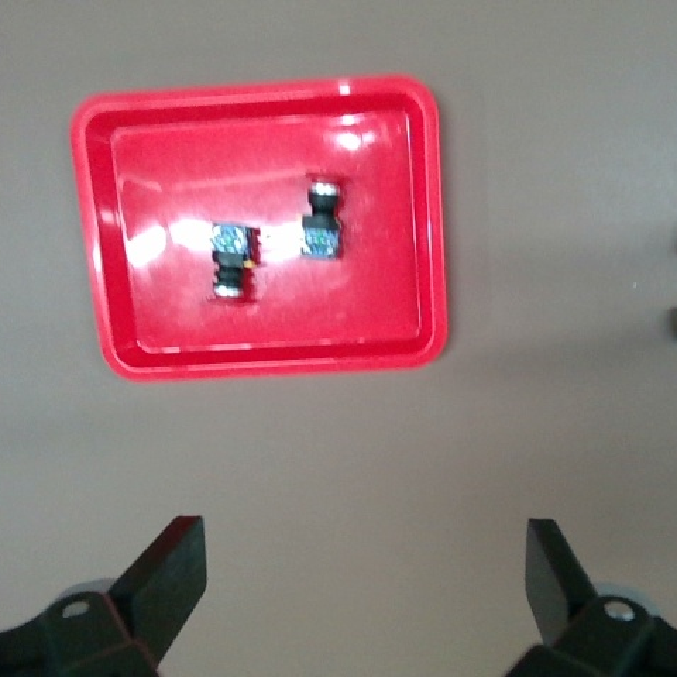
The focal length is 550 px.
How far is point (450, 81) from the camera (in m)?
0.508
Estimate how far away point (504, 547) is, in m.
0.588
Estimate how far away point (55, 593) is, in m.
0.602
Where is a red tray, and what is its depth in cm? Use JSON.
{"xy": [168, 162], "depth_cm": 52.1}
